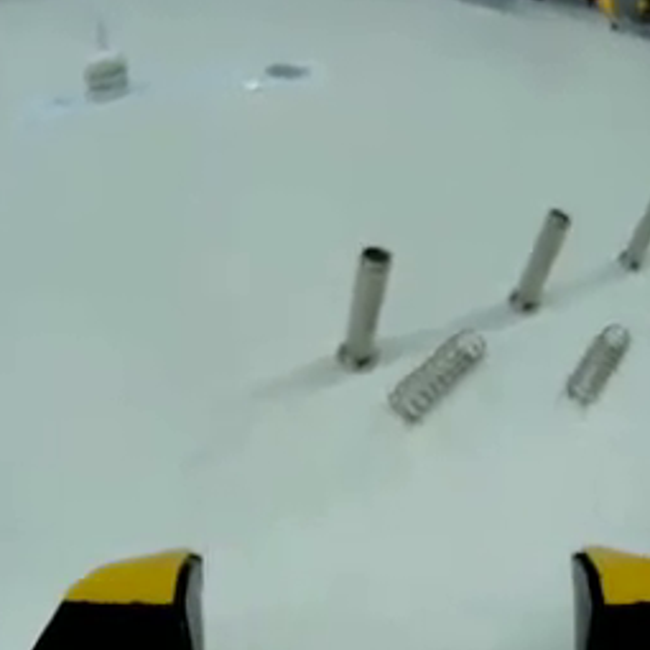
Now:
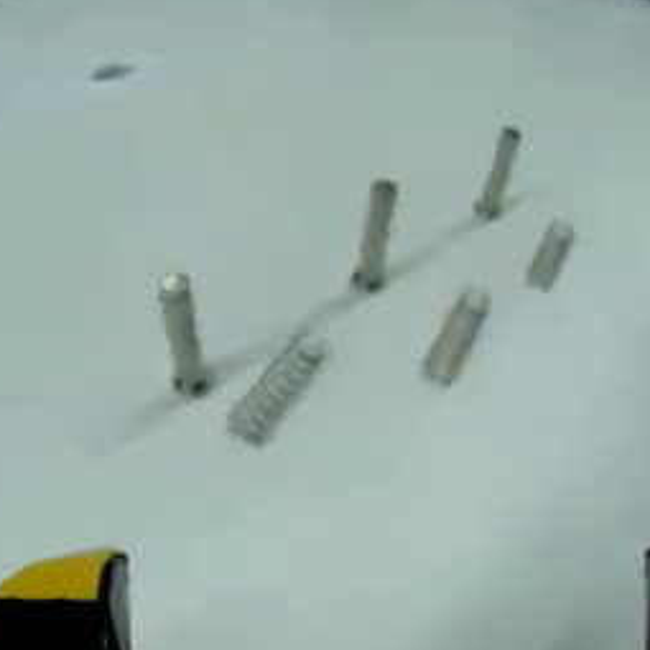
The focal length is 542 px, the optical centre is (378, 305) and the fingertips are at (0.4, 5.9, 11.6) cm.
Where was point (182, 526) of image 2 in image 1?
[328, 494]
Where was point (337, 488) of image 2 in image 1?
[481, 477]
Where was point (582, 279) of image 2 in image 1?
out of view
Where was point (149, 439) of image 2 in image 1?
[303, 405]
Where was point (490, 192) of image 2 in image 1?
[636, 245]
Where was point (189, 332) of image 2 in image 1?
[375, 300]
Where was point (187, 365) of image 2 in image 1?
[359, 336]
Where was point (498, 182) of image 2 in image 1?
[644, 236]
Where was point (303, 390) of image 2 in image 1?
[458, 384]
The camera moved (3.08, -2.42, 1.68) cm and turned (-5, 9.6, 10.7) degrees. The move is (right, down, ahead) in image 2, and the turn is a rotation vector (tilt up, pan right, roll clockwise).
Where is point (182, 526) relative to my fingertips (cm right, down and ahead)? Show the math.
Match in image 1: (328, 494)
Lens distortion: too large to triangulate
Depth by eye ≈ 17.3 cm
Right of the camera ≈ -7.0 cm
Down from the camera ≈ 7.9 cm
Offset = (right, down, depth) − fingertips = (-7.0, 7.9, 17.3) − (0.4, 5.9, 11.6) = (-7.4, 2.0, 5.7) cm
Is that point where the fingertips would close? no
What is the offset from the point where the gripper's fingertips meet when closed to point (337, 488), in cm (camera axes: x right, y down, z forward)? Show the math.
Match in image 1: (481, 477)
Lens distortion: small
Corrected for the turn = (481, 477) rotated by (5, -9.6, -10.7) degrees = (413, 411)
Disparity in y = 411 − 488 = -77 px
Pixels from centre = 411 − 305 = 106 px
Depth = (focal length × move down − pixels from centre × move ahead) / disparity = (542 × (-2.42) − 106 × 1.68) / (-77) = (-1311.64 − 178.08) / (-77) = -1489.72 / (-77) = 19.3 cm
Right of the camera ≈ -1.5 cm
Down from the camera ≈ 6.8 cm
Offset = (right, down, depth) − fingertips = (-1.5, 6.8, 19.3) − (0.4, 5.9, 11.6) = (-1.9, 0.9, 7.7) cm
Is that point where the fingertips would close? no
